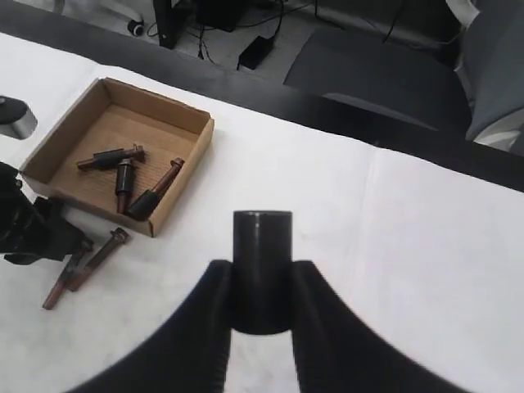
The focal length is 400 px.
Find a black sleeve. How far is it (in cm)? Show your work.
Location: (262, 237)
Edges: (260, 210), (260, 334)
Apparent size = 334 − 210 = 124 px
Physical size ≈ 3.4 cm
Depth = focal length × physical size ÷ apparent size = 400 × 3.4 ÷ 124 = 11.0 cm
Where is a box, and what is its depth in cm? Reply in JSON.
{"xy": [182, 182], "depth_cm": 45.4}
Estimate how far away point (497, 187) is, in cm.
51.8
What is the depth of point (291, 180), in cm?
49.4
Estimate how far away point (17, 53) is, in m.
0.557
